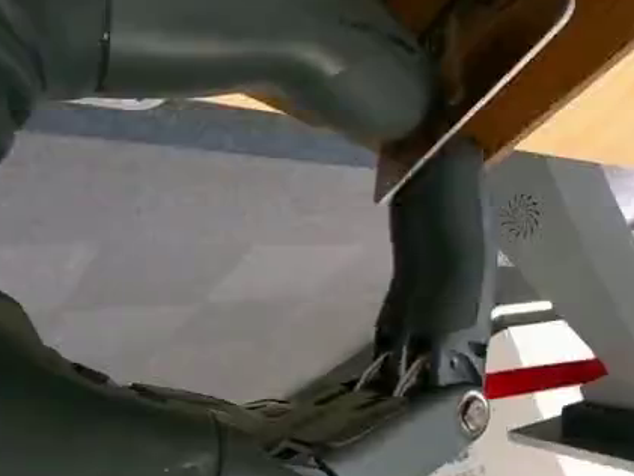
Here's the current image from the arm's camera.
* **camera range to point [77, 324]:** 2.66 m
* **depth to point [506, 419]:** 3.16 m
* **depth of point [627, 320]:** 1.09 m
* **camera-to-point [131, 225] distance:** 2.08 m
